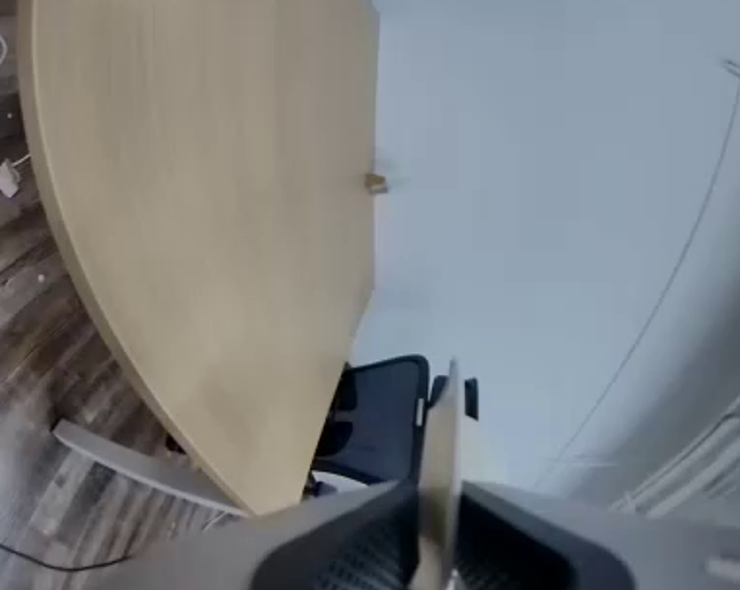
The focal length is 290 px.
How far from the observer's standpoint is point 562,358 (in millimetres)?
1200

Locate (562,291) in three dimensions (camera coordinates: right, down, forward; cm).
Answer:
(78.9, -3.7, 105.3)

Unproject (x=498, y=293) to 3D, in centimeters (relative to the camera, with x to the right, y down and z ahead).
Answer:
(51.6, -1.7, 110.9)

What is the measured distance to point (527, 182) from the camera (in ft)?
2.96

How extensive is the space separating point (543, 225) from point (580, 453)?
1.72 m

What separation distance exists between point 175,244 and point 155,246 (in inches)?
0.89

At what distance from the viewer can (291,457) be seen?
18.76 inches

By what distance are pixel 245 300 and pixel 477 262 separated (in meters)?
0.91

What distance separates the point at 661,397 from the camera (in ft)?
3.91

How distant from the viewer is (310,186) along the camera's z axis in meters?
0.53

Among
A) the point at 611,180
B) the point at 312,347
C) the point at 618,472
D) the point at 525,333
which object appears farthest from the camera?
the point at 618,472

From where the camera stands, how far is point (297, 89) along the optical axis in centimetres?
42.4

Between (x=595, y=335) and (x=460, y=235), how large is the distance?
82.8 cm

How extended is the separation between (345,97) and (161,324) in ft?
2.07

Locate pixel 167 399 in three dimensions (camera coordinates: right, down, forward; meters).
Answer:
(-0.183, 0.086, 0.230)

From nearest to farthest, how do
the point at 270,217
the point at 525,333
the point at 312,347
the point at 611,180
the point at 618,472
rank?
the point at 270,217
the point at 312,347
the point at 611,180
the point at 525,333
the point at 618,472

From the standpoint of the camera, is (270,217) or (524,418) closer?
(270,217)

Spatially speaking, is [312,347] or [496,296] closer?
[312,347]

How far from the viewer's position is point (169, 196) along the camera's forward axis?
0.24 meters

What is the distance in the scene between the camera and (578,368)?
1212 millimetres

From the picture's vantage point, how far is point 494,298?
1124mm

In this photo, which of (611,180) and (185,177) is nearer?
(185,177)

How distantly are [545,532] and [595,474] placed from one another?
2740 mm
